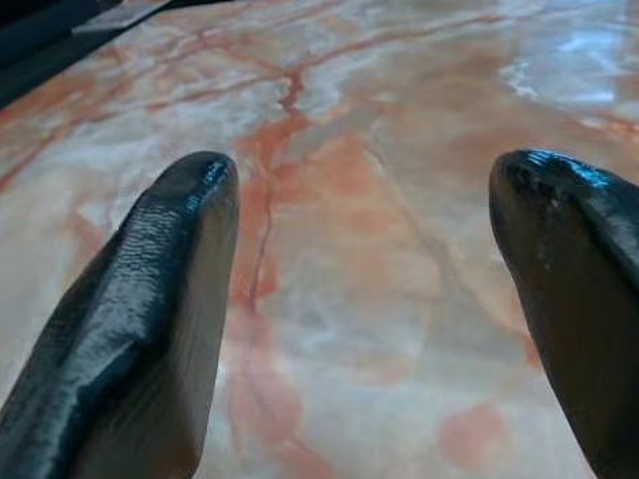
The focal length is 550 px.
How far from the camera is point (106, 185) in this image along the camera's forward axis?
384 millimetres

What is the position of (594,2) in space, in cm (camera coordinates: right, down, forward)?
(24.5, -21.3, 49.4)

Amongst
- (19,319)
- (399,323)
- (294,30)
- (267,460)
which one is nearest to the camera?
(267,460)

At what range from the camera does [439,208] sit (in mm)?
295

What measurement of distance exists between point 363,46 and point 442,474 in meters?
0.415

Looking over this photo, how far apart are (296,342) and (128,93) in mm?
396

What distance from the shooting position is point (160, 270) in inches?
2.46

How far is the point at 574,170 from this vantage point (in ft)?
0.268

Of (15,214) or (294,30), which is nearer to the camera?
(15,214)

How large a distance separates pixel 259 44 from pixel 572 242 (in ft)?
1.812

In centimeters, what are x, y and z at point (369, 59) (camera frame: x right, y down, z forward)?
(4.4, -15.9, 48.3)

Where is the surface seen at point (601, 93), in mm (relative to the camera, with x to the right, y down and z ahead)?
(181, -95, 360)

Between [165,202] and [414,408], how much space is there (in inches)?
6.19

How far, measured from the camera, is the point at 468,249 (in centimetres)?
26.6

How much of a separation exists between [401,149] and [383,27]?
0.247m

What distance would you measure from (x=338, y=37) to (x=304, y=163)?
24.7 cm

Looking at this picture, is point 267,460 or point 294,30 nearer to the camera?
point 267,460

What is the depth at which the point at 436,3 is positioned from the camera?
57.3 centimetres

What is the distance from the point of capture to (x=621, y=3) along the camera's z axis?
480 mm

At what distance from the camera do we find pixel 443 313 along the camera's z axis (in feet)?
0.781

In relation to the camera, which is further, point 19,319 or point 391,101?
point 391,101

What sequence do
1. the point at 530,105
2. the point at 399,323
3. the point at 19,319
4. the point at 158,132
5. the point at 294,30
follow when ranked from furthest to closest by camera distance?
the point at 294,30
the point at 158,132
the point at 530,105
the point at 19,319
the point at 399,323

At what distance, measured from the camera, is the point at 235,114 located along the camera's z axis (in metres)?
0.439
